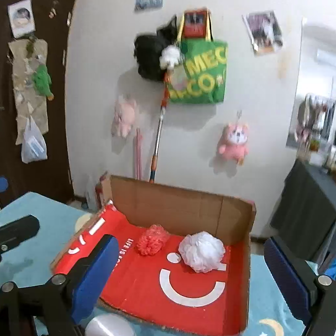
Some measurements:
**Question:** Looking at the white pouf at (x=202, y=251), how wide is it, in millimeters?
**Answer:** About 99 millimeters.

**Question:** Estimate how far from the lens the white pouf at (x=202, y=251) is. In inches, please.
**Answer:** I'd estimate 15.4 inches.

